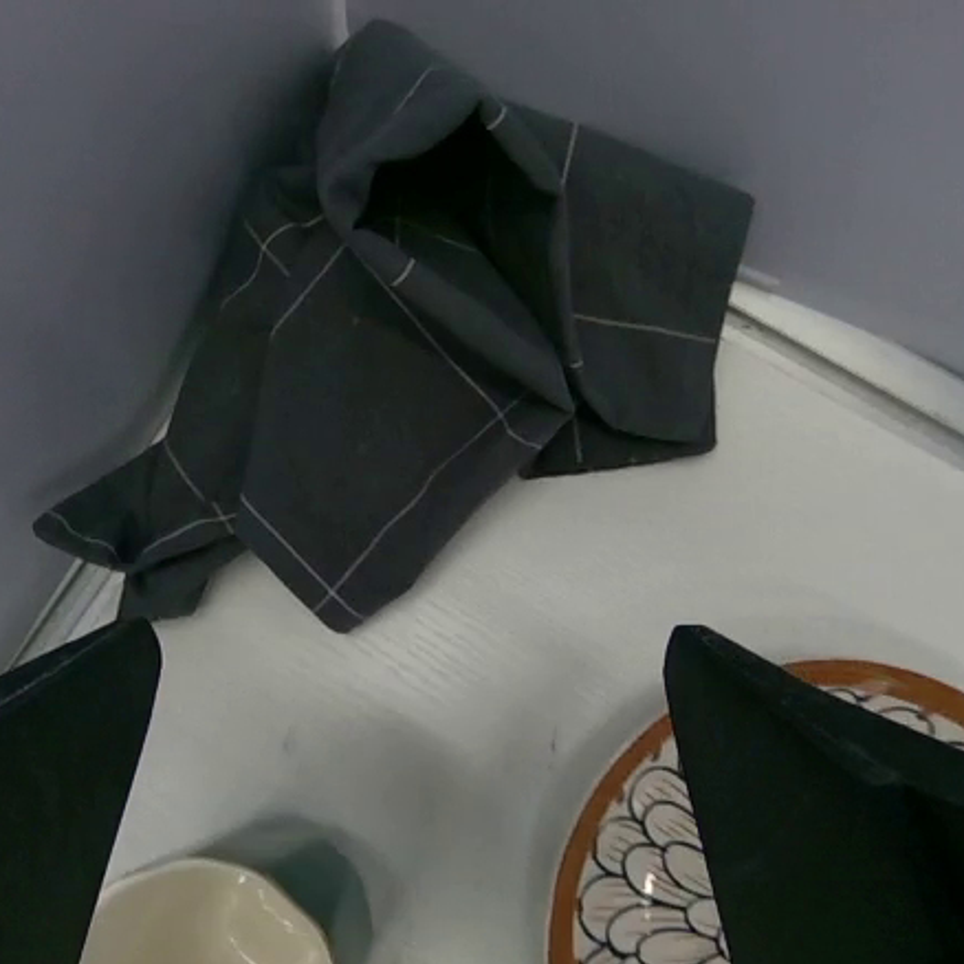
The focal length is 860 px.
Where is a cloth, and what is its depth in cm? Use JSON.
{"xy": [478, 291], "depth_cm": 29.5}
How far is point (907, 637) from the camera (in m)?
0.347
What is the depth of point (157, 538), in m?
0.347
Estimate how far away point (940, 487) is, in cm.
35.7
